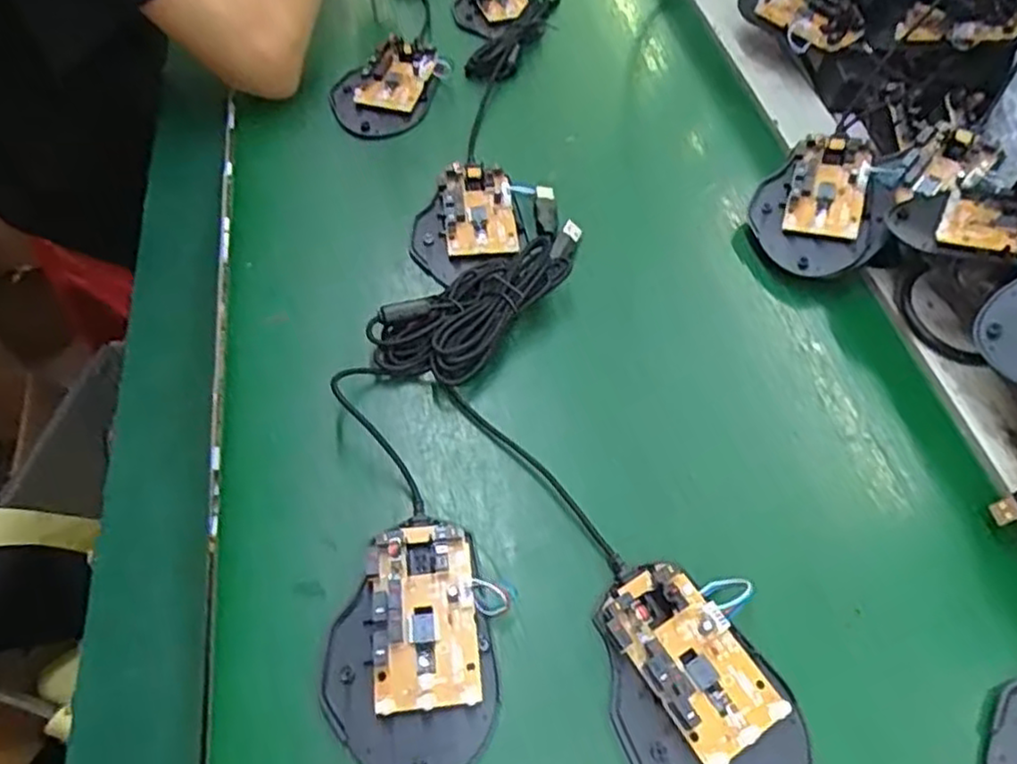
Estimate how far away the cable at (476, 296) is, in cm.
40.6
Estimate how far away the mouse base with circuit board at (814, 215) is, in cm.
44.6
